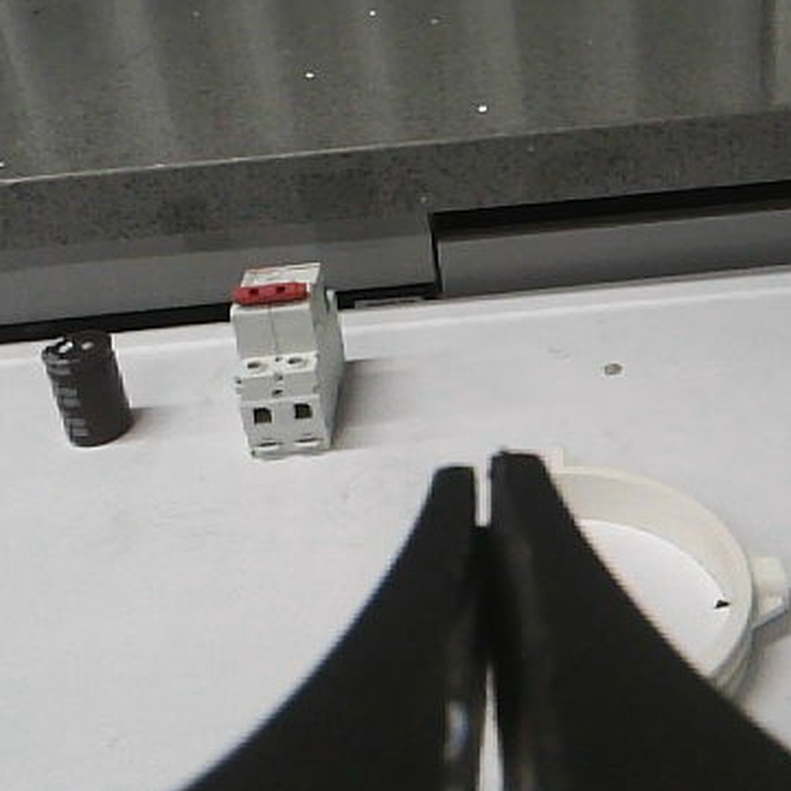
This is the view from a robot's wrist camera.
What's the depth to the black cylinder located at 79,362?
About 48.5 cm

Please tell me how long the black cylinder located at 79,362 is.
About 5.2 cm

